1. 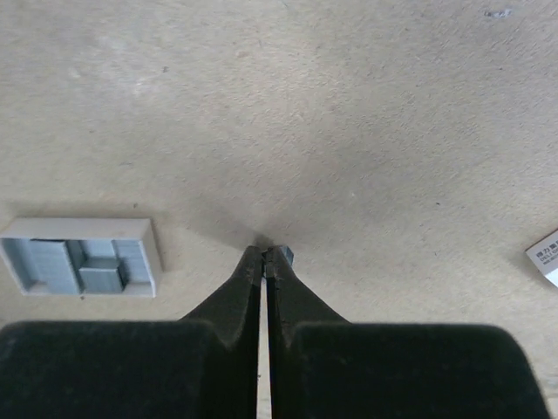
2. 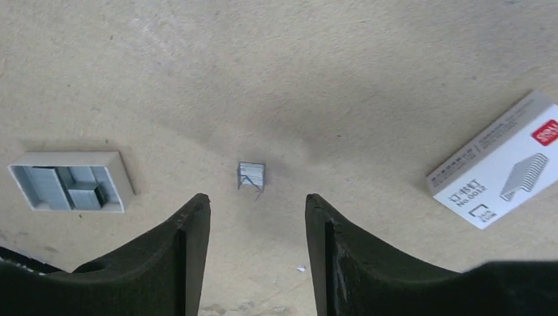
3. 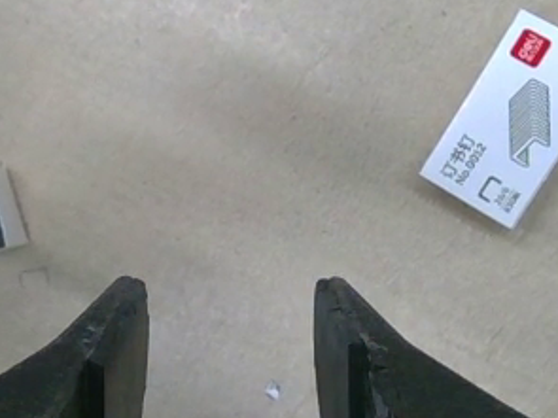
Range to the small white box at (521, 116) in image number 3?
Roughly 232 mm.
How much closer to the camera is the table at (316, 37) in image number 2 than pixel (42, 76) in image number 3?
155 mm.
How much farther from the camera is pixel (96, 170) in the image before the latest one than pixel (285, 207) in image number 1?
30 mm.
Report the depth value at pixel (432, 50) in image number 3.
Roughly 252 mm.
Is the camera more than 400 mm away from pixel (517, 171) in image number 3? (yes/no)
No.
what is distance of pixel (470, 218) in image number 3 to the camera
Roughly 254 mm.
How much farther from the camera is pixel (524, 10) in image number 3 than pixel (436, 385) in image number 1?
198 mm.
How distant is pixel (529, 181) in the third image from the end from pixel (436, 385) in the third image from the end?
Roughly 131 mm.
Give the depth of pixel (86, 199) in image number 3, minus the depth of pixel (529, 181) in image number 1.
154 mm.
